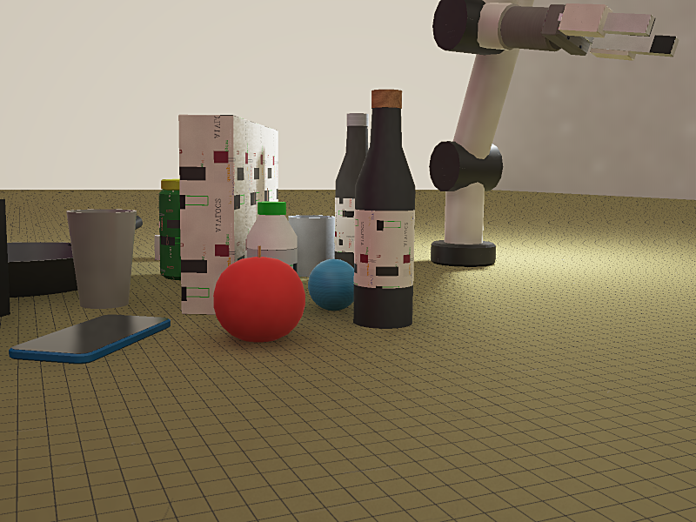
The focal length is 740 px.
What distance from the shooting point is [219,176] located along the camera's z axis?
2.512 ft

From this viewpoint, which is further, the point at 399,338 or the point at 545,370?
the point at 399,338

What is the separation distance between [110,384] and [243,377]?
9.4 cm

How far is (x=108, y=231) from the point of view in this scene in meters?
0.796

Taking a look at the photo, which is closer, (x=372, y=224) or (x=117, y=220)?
(x=372, y=224)

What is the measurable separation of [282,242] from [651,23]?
19.99 inches

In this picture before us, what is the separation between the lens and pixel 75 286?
3.038 ft

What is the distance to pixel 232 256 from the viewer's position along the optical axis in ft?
2.542

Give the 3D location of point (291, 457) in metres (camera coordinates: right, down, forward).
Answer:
(-0.031, 0.105, 0.399)

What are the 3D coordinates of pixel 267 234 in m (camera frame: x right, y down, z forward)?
(-0.083, -0.027, 0.768)

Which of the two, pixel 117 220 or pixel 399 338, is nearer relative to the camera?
pixel 399 338

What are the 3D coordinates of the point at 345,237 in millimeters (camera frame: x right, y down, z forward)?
(-3, -32, 1025)

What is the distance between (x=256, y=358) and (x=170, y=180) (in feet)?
1.554

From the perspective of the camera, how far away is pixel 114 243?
2.633 feet

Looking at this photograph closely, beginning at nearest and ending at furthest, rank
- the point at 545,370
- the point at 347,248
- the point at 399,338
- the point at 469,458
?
the point at 469,458 → the point at 545,370 → the point at 399,338 → the point at 347,248

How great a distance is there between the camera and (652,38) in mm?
942

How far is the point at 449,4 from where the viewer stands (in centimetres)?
108.2

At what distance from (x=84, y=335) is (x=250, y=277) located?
15.5cm

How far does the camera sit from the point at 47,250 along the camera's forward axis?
3.506ft

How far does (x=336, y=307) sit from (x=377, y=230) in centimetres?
12.3

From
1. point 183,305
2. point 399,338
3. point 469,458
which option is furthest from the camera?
point 183,305

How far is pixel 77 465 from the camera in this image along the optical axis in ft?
1.265

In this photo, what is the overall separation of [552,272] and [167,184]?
0.589 meters
